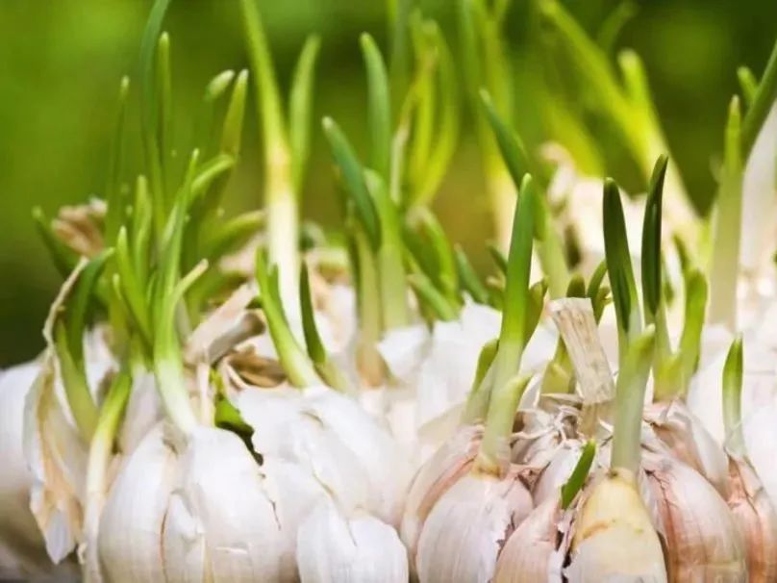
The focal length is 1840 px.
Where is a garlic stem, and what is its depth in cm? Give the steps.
Location: (510, 337)
Edge pixels: (493, 471), (529, 175)
Apparent span = √((529 − 493)² + (471 − 175)²) = 298 px
Real span ≈ 4.3 cm
Depth = focal length × real span / apparent span = 1840 × 4.3 / 298 = 26.6 cm
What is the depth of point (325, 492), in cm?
26.8
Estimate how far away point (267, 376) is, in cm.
30.4
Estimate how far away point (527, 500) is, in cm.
25.7
